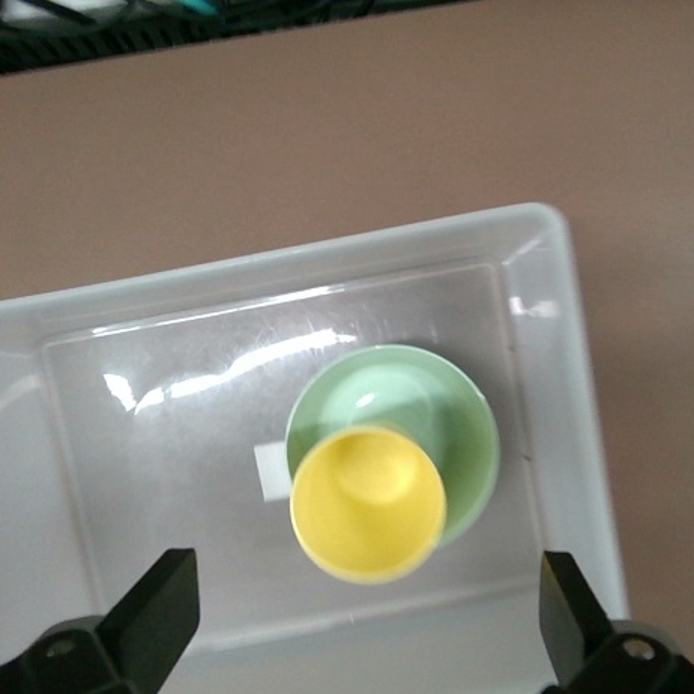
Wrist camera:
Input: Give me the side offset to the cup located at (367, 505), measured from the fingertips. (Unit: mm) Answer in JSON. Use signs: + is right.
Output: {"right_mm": -13}
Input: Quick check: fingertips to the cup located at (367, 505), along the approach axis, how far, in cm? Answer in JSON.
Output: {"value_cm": 18.6}
